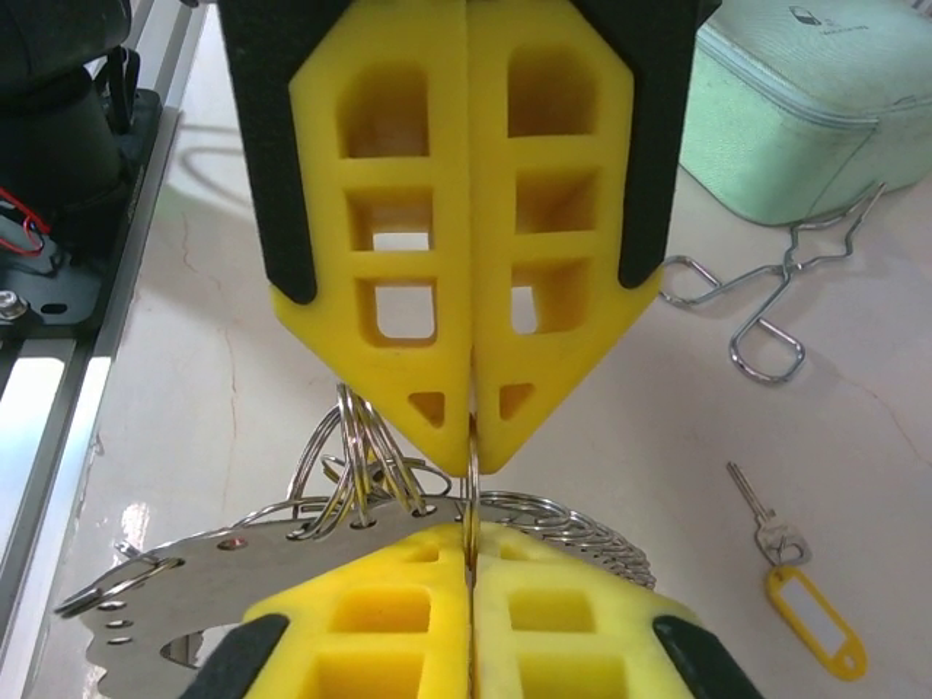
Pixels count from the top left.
Suppose the flat perforated metal plate at 190,574 gets bumped rightward in the photo. Does that move it toward the centre?
yes
Someone who gets it right says the yellow tag at 807,619 is on which side of the gripper in the camera view, left or right?
right
